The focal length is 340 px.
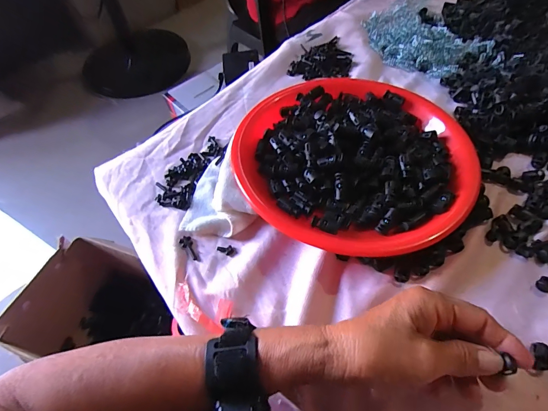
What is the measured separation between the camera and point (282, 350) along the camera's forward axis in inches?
9.01

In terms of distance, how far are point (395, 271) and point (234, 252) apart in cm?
15.9

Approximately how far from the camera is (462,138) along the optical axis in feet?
1.225

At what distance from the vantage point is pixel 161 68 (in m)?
1.338

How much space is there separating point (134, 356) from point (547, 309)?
0.347 meters

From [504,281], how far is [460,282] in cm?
4.3

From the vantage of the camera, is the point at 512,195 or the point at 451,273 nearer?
the point at 451,273

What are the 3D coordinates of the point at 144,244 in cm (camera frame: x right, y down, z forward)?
(-13.7, 4.1, 36.5)

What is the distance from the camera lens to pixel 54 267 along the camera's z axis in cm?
72.9

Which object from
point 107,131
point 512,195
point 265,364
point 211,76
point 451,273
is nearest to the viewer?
point 265,364

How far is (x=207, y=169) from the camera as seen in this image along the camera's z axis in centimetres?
39.6

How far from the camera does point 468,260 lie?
1.045 ft

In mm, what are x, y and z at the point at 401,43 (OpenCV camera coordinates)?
(187, -237, 487)

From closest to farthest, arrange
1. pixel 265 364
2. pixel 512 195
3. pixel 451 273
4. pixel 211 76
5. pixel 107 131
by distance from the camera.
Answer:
1. pixel 265 364
2. pixel 451 273
3. pixel 512 195
4. pixel 211 76
5. pixel 107 131

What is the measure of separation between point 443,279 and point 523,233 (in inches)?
3.91

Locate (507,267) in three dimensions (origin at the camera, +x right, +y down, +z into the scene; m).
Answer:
(0.223, 0.059, 0.314)

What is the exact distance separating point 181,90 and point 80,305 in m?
0.532

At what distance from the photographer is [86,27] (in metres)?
1.264

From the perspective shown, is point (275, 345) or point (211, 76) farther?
point (211, 76)

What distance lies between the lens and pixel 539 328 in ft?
0.938

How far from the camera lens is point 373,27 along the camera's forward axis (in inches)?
20.52

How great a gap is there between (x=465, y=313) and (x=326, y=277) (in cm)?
12.2

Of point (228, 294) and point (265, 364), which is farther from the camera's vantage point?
point (228, 294)
